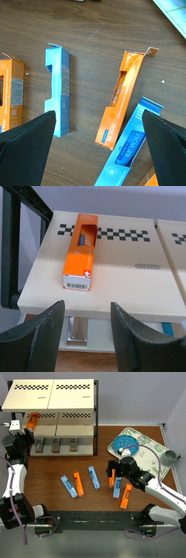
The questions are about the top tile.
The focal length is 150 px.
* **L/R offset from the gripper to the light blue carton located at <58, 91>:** 72 mm to the left
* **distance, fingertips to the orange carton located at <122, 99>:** 98 mm
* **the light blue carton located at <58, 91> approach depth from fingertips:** 94 mm
